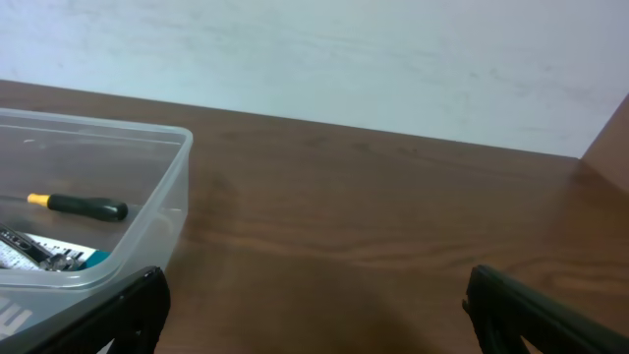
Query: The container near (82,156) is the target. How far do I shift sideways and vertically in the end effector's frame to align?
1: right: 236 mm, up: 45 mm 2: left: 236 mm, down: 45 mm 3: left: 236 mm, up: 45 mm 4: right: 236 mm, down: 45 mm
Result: 2
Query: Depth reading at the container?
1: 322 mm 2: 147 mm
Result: 1
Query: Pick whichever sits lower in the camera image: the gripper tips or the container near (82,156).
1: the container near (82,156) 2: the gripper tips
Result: 2
